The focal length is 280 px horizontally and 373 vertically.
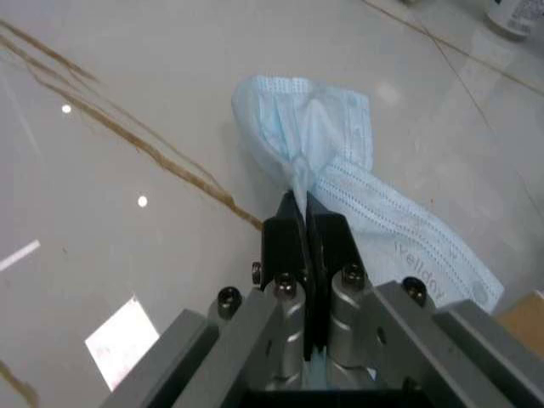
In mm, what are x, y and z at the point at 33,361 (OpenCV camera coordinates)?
(-83, 41, 95)

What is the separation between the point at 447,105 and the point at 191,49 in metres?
0.22

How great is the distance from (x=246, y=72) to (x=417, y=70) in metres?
0.17

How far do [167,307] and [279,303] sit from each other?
0.05 meters

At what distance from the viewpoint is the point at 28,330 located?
0.10 meters

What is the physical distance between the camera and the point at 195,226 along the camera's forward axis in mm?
134

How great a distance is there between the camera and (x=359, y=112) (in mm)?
173

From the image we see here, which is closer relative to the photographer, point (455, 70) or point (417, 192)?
point (417, 192)

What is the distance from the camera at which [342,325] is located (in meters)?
0.09

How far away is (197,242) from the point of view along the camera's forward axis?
130 millimetres

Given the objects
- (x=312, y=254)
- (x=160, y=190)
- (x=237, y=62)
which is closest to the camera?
(x=312, y=254)

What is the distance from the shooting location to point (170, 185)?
14.3cm

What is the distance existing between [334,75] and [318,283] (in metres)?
0.17

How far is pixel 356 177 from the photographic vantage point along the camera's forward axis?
15.9 cm

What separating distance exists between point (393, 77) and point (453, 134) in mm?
64

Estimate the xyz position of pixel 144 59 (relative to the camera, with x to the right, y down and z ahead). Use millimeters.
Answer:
(-90, -78, 194)

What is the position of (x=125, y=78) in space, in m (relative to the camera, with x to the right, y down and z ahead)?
(-0.095, -0.063, 0.180)

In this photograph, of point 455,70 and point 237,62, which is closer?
point 237,62

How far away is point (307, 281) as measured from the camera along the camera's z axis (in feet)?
0.31

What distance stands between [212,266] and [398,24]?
1.028 ft

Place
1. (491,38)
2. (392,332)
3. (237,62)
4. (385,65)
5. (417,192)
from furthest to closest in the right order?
(491,38)
(385,65)
(237,62)
(417,192)
(392,332)

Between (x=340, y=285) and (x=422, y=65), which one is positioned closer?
(x=340, y=285)

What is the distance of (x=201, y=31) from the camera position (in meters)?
0.23
